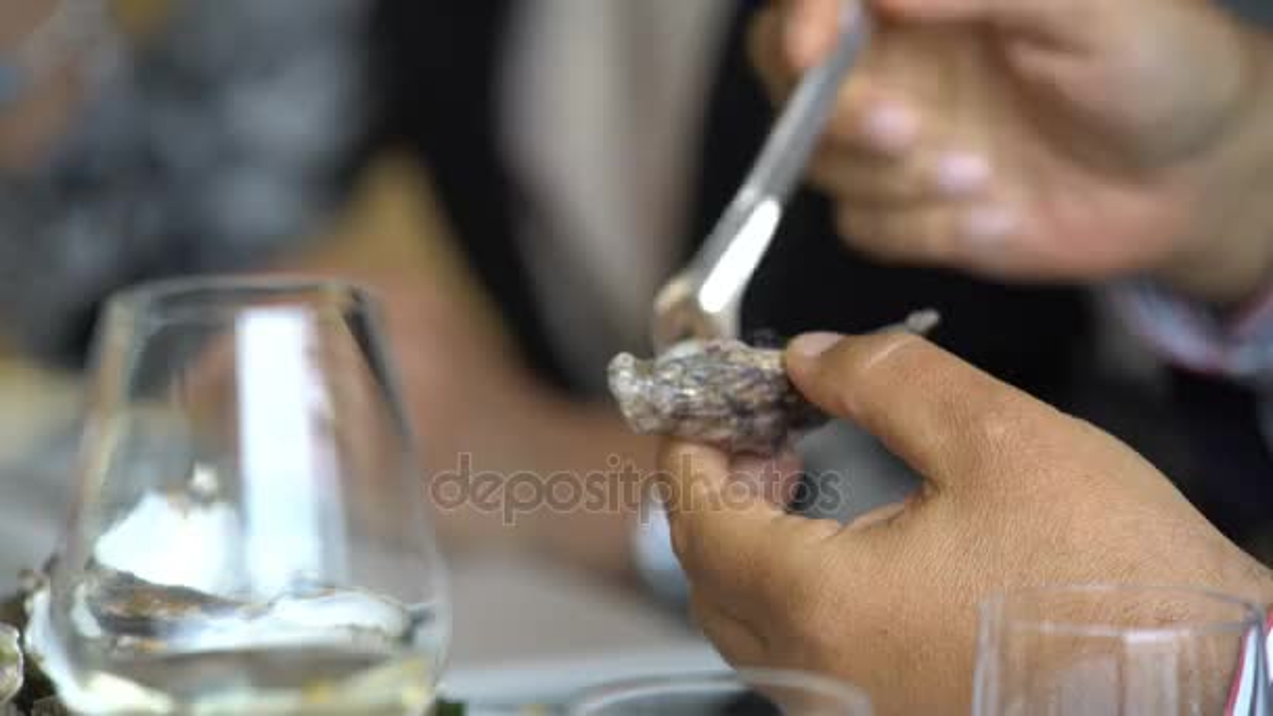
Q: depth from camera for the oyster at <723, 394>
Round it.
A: 28 inches
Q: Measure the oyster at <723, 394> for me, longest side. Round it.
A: 4 inches
